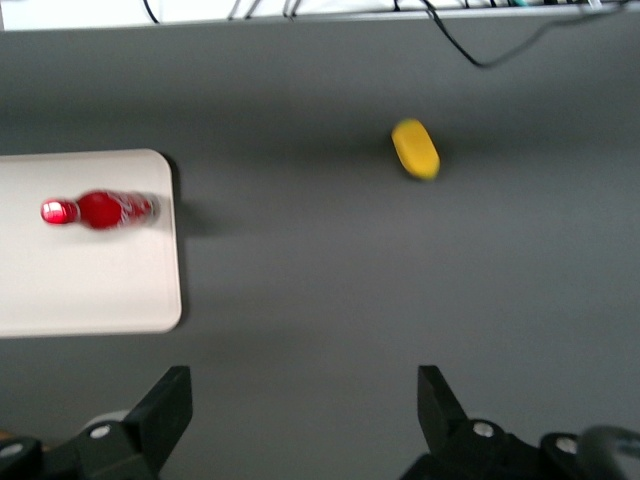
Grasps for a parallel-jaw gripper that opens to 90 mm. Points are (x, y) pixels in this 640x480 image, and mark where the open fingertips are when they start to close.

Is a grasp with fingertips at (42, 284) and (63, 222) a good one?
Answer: No

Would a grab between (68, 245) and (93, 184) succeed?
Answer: Yes

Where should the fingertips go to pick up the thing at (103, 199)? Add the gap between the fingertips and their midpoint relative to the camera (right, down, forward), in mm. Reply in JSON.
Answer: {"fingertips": [[80, 189], [82, 235]], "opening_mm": 49, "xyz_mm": [-262, -30, 412]}

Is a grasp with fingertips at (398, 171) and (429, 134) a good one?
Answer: Yes

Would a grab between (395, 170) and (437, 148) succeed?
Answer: Yes

